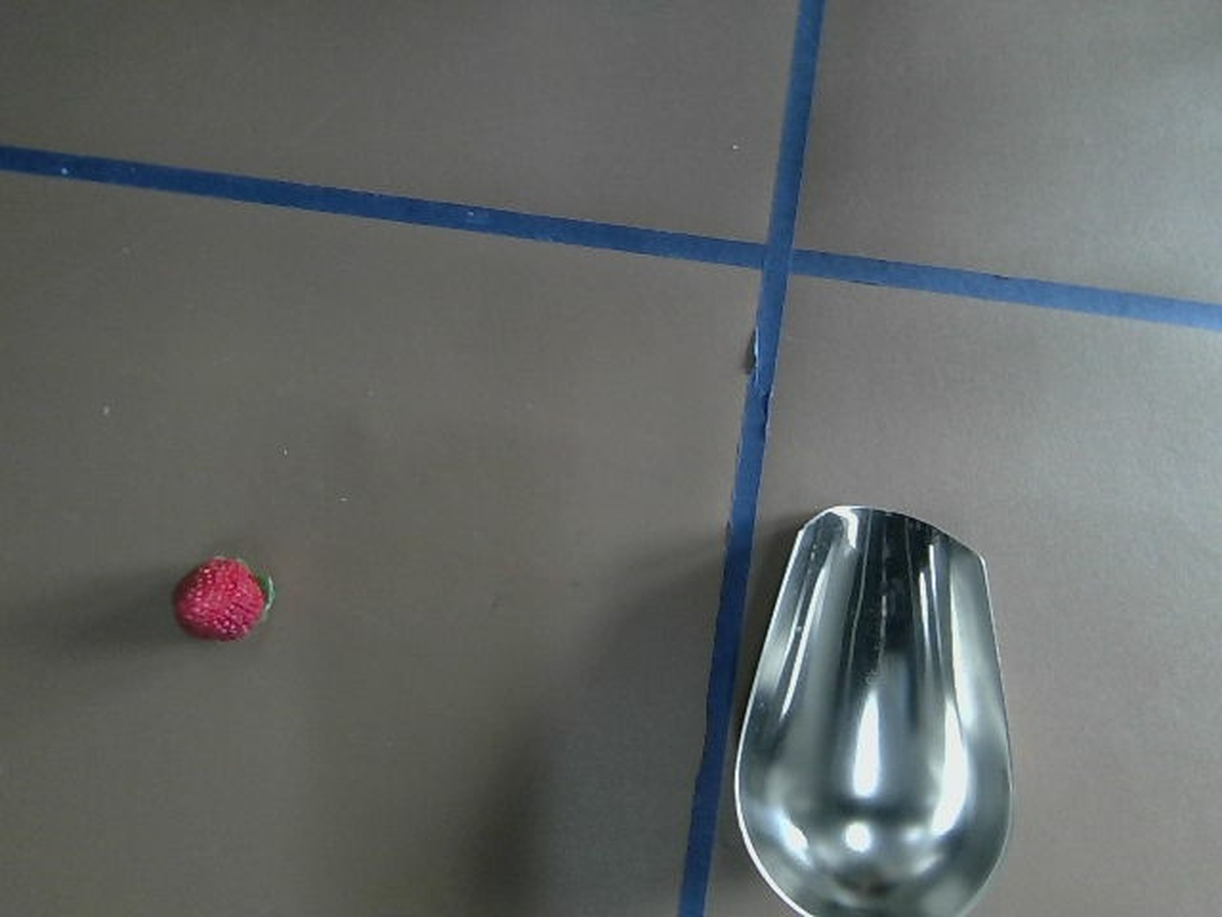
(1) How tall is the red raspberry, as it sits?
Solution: 3.2 cm
